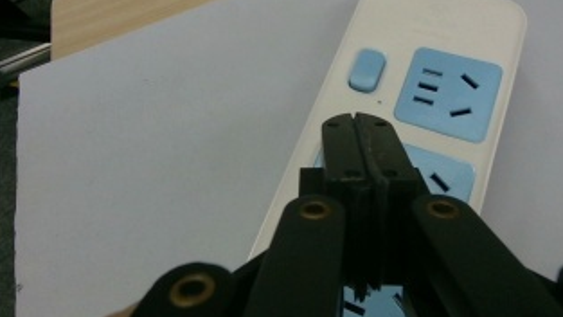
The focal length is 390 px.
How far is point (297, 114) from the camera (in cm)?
19.0
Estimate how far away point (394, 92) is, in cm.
15.3
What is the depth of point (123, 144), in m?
0.200
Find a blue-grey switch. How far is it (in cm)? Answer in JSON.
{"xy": [367, 71], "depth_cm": 15.7}
